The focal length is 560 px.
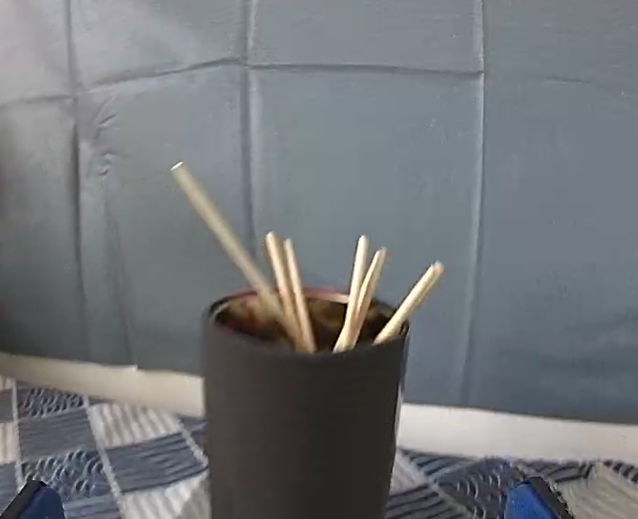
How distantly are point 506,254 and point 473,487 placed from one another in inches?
7.73

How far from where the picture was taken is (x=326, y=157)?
1.585 ft

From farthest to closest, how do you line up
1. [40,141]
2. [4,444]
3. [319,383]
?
[40,141]
[4,444]
[319,383]

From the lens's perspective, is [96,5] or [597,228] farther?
[96,5]

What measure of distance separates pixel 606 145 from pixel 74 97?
20.16 inches

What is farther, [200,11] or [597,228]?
[200,11]

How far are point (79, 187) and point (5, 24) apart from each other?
0.228m

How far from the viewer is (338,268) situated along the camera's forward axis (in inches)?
19.73

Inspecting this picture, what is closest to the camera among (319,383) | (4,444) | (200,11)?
(319,383)

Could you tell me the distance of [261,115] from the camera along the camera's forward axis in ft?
1.602

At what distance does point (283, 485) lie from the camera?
242 millimetres

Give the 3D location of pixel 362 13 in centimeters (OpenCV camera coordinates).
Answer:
(4.0, -21.5, 45.2)

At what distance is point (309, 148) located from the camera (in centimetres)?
48.5

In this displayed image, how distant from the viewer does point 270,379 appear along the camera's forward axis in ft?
0.759

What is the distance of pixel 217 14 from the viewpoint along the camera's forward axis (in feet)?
1.574

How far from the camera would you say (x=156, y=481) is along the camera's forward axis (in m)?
0.387

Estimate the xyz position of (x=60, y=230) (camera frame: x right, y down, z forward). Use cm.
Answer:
(-28.2, -3.7, 56.6)

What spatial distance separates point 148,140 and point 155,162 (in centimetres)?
2.3

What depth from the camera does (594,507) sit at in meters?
0.357

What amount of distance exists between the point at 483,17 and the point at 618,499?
404 mm

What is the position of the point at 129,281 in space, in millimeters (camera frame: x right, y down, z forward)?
(-195, 20, 556)

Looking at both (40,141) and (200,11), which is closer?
(200,11)

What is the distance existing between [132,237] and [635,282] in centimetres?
48.3
